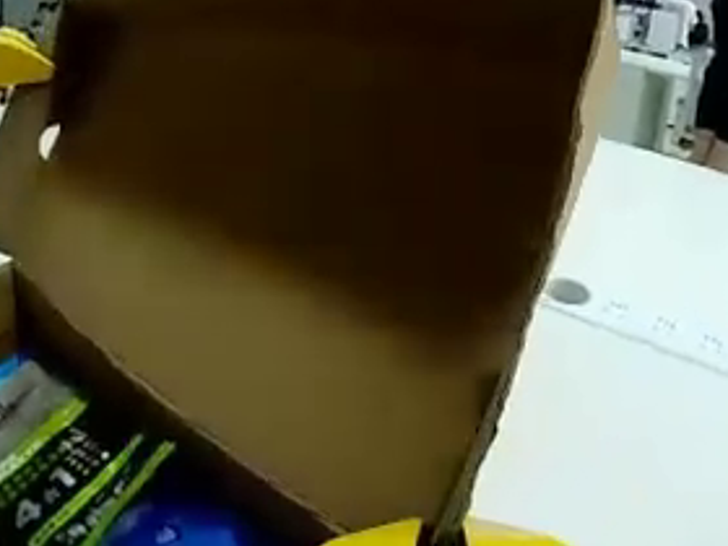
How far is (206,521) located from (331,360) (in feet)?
0.267

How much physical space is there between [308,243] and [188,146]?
7.8 centimetres

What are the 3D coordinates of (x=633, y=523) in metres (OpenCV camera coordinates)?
(0.132, 0.128, 0.231)

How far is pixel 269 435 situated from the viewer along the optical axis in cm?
16.6

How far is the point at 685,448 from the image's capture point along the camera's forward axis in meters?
0.273

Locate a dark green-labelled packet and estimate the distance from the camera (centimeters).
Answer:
(32, 461), 20.1 centimeters

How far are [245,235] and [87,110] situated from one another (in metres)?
0.146

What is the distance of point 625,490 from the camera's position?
0.825ft

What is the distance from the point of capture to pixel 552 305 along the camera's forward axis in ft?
1.362

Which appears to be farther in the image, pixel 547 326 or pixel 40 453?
pixel 547 326

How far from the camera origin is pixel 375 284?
0.164 m

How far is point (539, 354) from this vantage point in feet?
1.185

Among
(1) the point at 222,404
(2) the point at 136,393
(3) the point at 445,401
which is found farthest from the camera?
(2) the point at 136,393

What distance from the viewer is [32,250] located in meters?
0.262

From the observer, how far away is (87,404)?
235mm

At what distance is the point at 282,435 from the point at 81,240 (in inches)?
5.98

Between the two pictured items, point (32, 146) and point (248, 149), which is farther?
point (32, 146)

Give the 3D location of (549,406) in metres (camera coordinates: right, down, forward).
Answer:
(0.112, 0.082, 0.314)
